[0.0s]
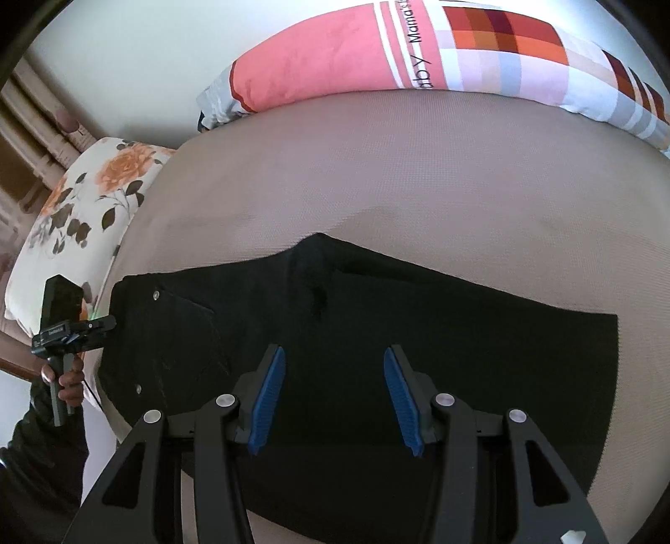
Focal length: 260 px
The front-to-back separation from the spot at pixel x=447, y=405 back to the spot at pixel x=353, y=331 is 4.4 inches.
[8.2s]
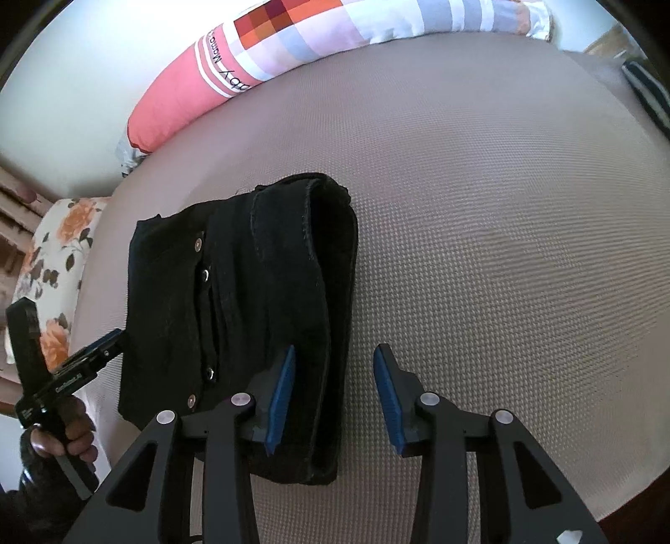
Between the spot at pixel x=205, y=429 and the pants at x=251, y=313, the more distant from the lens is the pants at x=251, y=313.
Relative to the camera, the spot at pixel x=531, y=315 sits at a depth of 4.6 inches.
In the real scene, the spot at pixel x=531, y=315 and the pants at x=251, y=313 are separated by 6.4 inches, point to point.
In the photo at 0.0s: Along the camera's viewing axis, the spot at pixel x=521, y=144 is 8.2 inches out.
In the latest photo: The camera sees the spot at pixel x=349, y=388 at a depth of 5.7 inches.
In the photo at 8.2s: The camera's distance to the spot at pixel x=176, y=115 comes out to 14.8 inches.
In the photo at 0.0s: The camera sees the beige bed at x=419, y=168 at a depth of 9.3 inches.
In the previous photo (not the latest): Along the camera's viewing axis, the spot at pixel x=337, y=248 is 7.8 inches out.
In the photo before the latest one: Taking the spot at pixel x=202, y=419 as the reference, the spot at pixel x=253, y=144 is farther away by 11.5 inches.
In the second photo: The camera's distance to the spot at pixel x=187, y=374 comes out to 6.0 inches.
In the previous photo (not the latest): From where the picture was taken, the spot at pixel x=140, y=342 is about 9.0 inches away.
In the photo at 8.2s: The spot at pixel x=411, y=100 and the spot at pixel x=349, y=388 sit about 10.5 inches from each other.
